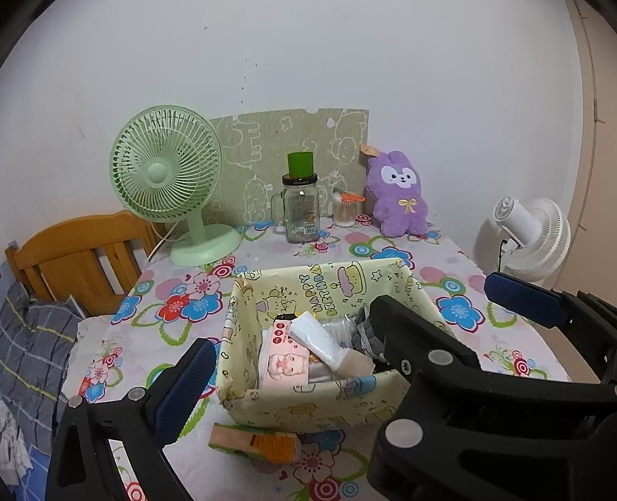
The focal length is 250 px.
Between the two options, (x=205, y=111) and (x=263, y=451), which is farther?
(x=205, y=111)

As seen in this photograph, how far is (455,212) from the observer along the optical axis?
705 mm

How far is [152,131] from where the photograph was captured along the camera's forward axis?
31.7 cm

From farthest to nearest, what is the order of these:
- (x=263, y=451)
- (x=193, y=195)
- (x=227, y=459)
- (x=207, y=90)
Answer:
(x=207, y=90), (x=193, y=195), (x=227, y=459), (x=263, y=451)

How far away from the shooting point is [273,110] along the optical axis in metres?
0.529

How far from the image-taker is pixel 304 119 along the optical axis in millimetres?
549

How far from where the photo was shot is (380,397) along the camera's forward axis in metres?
0.169

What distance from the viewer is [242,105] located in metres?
0.514

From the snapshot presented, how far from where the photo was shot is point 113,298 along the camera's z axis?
0.684m

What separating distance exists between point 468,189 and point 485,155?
0.135m

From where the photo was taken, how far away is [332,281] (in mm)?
290

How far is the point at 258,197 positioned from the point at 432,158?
489 mm

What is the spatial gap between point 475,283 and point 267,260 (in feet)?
1.304

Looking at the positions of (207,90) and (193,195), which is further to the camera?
(207,90)

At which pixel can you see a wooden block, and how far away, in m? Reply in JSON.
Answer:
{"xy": [255, 440], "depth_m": 0.153}

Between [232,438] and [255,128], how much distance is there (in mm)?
591

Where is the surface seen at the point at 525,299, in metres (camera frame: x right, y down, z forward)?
(0.118, 0.024, 0.098)

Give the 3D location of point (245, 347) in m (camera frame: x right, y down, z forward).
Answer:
(-0.061, 0.091, 0.224)
